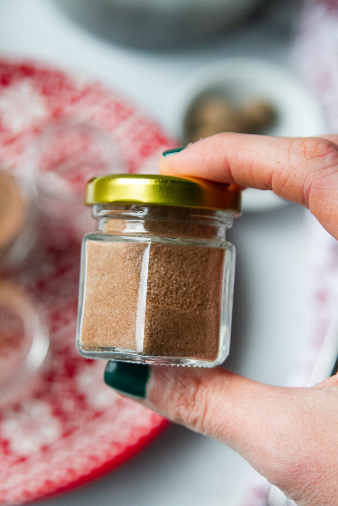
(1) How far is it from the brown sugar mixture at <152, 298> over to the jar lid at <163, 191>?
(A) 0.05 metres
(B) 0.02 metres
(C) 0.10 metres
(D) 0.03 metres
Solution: D
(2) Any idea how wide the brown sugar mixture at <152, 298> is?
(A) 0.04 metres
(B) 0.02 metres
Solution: A
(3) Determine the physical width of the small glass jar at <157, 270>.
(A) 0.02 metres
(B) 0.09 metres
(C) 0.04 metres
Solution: C
